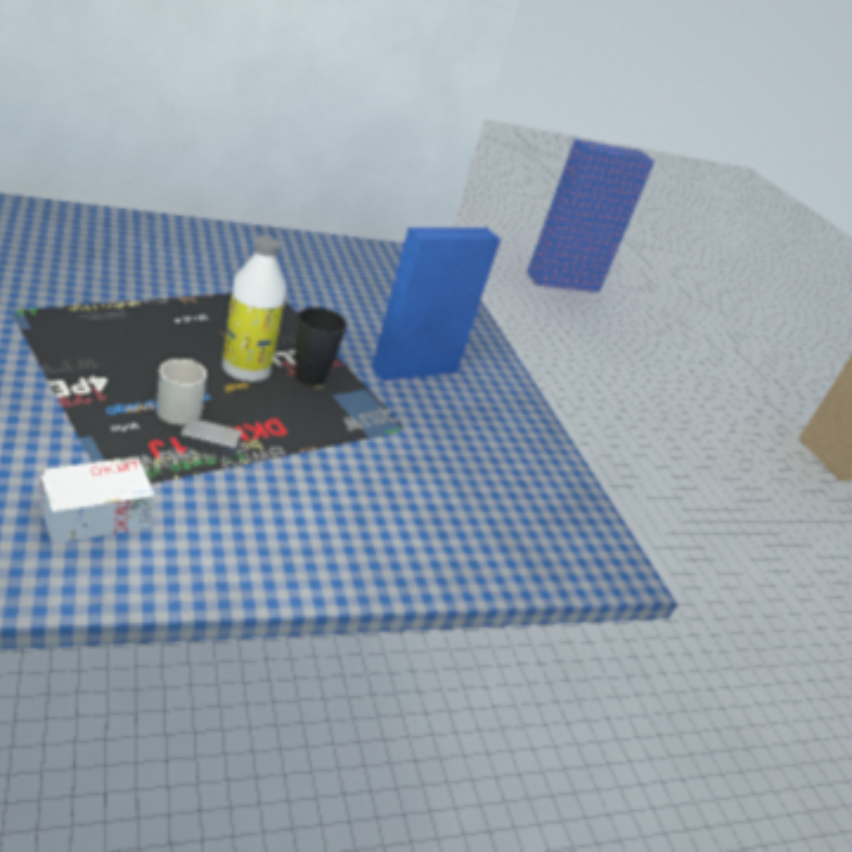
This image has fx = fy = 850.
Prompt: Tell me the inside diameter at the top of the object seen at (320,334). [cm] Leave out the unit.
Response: 6.3

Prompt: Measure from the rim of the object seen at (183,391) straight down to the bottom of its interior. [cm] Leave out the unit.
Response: 5.1

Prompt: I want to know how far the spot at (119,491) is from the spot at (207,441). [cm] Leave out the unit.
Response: 15.4

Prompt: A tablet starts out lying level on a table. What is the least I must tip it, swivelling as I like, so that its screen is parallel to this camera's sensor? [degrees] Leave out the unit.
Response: 56

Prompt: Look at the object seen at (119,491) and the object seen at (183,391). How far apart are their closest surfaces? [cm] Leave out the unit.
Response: 12.8

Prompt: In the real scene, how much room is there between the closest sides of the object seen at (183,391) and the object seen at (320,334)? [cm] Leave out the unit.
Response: 14.5

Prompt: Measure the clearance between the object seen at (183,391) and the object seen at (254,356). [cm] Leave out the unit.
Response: 8.5

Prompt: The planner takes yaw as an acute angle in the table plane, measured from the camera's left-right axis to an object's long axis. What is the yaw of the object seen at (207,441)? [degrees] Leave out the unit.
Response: 4

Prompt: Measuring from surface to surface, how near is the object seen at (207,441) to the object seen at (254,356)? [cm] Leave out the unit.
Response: 13.8

